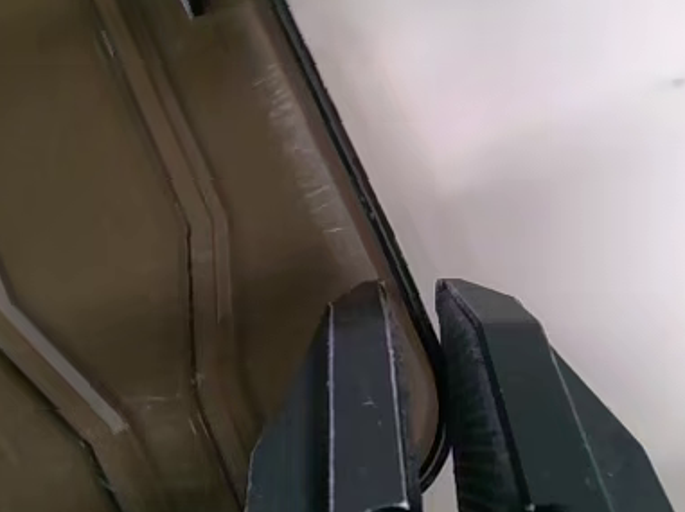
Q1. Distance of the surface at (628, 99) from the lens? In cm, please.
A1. around 13.5 cm

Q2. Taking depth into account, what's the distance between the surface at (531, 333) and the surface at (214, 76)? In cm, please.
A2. around 6.4 cm

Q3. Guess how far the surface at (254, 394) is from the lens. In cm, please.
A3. around 9.8 cm

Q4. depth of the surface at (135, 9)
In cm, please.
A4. around 11.2 cm

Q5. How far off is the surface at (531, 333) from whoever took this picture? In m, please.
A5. around 0.079 m

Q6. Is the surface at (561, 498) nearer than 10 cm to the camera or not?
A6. yes

